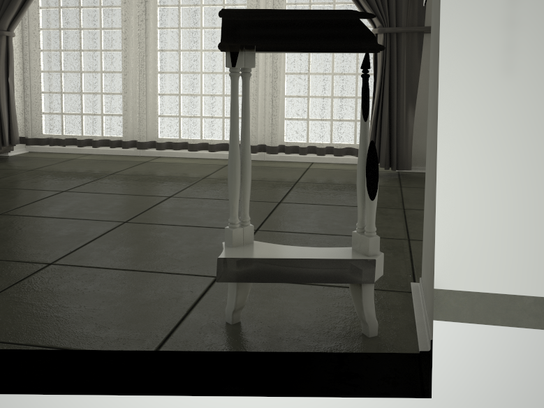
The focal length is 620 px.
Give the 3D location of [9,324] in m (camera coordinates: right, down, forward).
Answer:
(-0.67, 0.31, 1.60)

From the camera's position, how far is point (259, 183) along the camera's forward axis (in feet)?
12.1

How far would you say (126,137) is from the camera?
4.46 m

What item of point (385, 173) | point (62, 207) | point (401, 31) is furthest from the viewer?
point (385, 173)

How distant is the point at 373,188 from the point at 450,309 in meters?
0.63

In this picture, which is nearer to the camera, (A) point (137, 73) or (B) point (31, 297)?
(B) point (31, 297)

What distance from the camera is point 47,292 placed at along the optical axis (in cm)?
184

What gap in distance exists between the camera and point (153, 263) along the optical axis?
6.96 feet

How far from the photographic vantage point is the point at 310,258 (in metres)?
1.49

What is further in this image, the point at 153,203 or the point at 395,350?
the point at 153,203

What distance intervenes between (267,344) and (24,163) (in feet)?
11.1

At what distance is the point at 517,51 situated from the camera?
1.75 metres

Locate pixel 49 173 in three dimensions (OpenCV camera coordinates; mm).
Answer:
(-1438, -194, 3940)

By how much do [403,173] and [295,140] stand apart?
0.77 metres

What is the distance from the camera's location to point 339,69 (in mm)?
4100

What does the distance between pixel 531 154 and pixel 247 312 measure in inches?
36.6

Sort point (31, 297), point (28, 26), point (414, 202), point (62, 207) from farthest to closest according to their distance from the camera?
point (28, 26) → point (414, 202) → point (62, 207) → point (31, 297)

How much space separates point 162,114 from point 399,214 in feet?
6.93

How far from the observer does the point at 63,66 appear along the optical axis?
14.7 feet

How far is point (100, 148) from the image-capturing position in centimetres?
488

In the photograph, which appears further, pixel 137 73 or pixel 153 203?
pixel 137 73

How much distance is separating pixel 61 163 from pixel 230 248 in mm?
3166

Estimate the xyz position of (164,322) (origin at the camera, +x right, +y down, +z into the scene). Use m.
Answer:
(-0.28, 0.31, 1.64)
